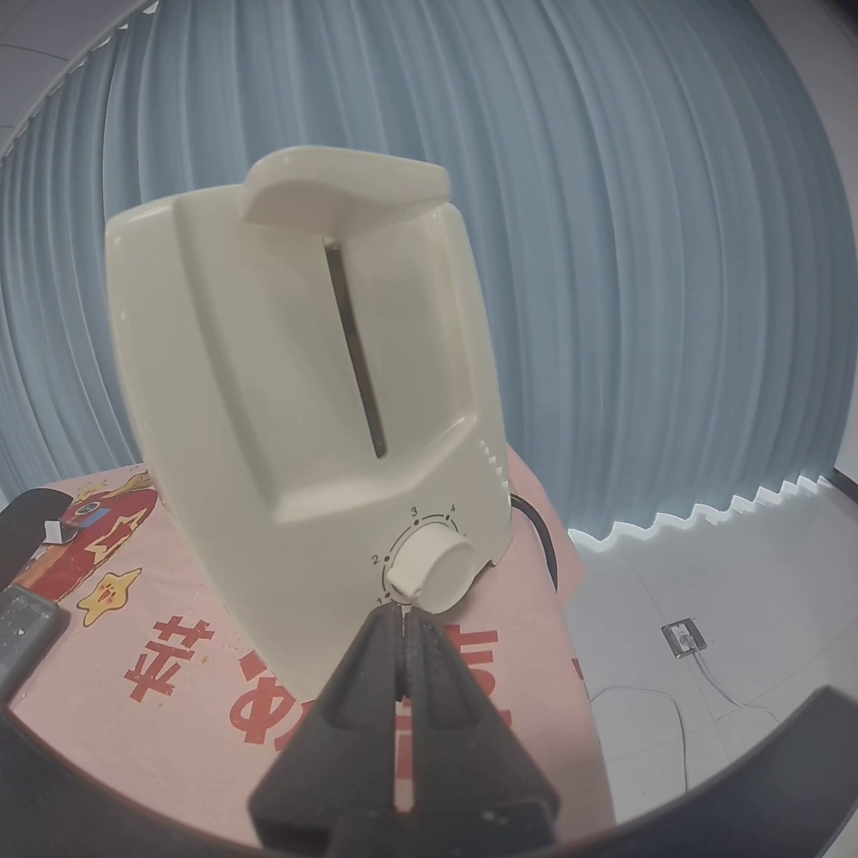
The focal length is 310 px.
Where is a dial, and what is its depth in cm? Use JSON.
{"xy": [425, 561], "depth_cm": 8.9}
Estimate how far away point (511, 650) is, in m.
0.103
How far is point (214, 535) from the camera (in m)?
0.062
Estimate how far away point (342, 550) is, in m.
0.082
